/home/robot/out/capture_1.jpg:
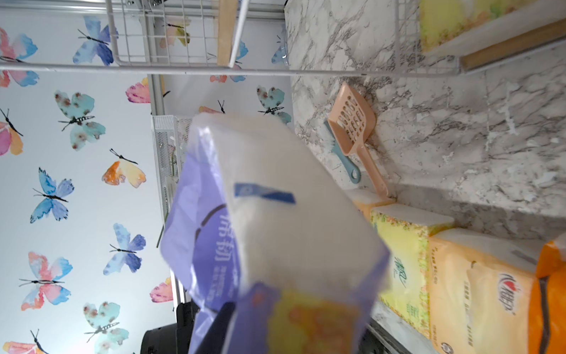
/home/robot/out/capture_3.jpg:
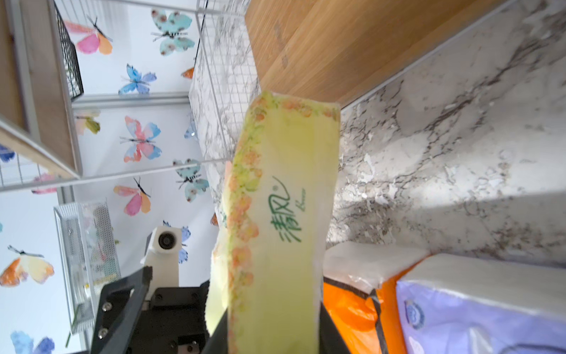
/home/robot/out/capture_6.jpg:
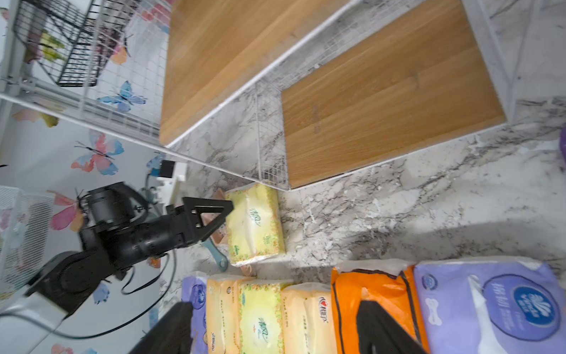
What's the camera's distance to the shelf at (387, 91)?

Estimated at 35.4cm.

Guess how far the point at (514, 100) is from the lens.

Its depth is about 27.8cm.

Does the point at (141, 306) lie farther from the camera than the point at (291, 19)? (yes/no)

yes

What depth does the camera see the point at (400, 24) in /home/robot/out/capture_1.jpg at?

Somewhere near 32.5cm.

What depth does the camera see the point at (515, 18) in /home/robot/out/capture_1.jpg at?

It's about 17.2cm away.

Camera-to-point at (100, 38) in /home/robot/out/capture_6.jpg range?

Its depth is about 37.9cm.

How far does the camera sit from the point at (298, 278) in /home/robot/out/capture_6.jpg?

Roughly 39.7cm from the viewpoint.

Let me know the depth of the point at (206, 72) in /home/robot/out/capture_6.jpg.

Depth: 21.1cm.

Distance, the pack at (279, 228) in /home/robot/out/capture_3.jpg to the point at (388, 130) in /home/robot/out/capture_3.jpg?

It comes to 16.5cm.

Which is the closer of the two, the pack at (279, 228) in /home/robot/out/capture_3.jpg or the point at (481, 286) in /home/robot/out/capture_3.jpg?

the pack at (279, 228) in /home/robot/out/capture_3.jpg

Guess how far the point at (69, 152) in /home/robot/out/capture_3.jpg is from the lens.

It's about 20.1cm away.

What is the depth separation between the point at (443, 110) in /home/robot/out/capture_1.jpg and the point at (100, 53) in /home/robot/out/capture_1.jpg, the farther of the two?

Around 33.7cm deeper.

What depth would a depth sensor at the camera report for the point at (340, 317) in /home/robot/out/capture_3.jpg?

Maybe 17.3cm.

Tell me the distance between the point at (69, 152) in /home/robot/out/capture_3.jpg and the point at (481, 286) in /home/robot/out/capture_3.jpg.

Close to 30.6cm.

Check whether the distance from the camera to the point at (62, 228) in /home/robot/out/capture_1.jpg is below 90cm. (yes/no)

yes

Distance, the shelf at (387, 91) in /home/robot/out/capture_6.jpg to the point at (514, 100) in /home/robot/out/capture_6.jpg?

It comes to 13.4cm.

